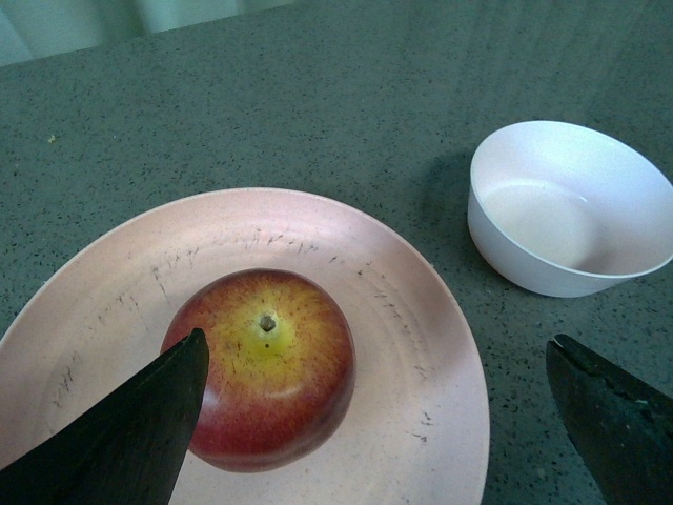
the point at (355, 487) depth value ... 7.2 in
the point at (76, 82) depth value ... 14.0 in
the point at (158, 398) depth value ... 3.1 in
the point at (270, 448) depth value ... 5.5 in
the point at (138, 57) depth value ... 15.1 in
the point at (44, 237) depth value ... 10.2 in
